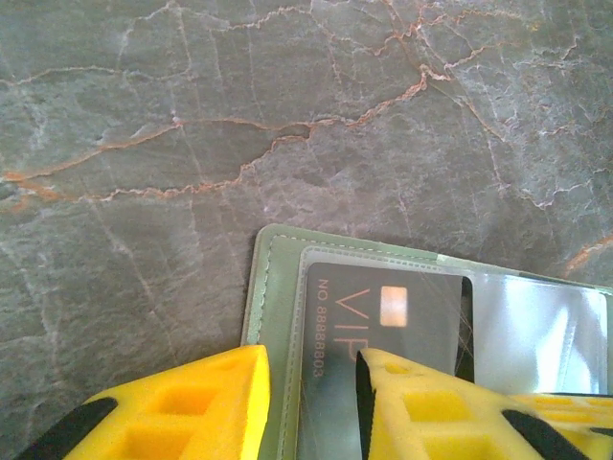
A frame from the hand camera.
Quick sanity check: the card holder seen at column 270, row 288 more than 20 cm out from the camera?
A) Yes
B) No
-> B) No
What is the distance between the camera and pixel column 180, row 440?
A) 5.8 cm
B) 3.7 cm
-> A) 5.8 cm
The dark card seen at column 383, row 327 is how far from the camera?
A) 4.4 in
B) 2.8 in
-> A) 4.4 in
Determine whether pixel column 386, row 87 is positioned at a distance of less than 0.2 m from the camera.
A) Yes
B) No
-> A) Yes
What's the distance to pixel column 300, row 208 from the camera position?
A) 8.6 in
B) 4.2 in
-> B) 4.2 in
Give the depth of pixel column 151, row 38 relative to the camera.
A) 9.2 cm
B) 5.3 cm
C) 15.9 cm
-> A) 9.2 cm
